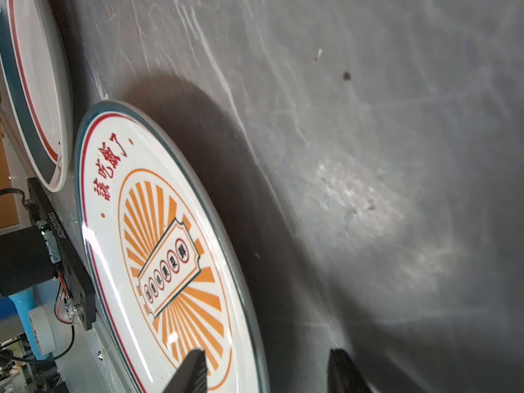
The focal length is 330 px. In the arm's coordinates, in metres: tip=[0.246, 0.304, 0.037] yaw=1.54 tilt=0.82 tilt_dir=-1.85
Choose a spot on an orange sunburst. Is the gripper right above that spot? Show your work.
Orange sunburst: pixel (164, 261)
Where the gripper would land: (308, 328)
Error right in the image ≈ -0.087 m
Error up in the image ≈ -0.010 m (as if seen from straight overhead; perspective puts the point's pixel above the landing spot)
Image right, in the arm's axes = (cos(yaw), sin(yaw)) = (cos(1.54), sin(1.54)) = (0.031, 1.000)
Image up, in the arm's axes = (-sin(yaw), cos(yaw)) = (-1.000, 0.031)
Move = error right × image right + error up × image up = -0.087 × (0.031, 1.000) + (-0.010) × (-1.000, 0.031) = (0.007, -0.087) m
Target = tip + move = (0.246, 0.304) + (0.007, -0.087) = (0.253, 0.217) m
Distance to move = √(0.007² + (-0.087)²) = 0.087 m
Lined up (within 0.02 m)? 0.087 ≥ 0.02, so no
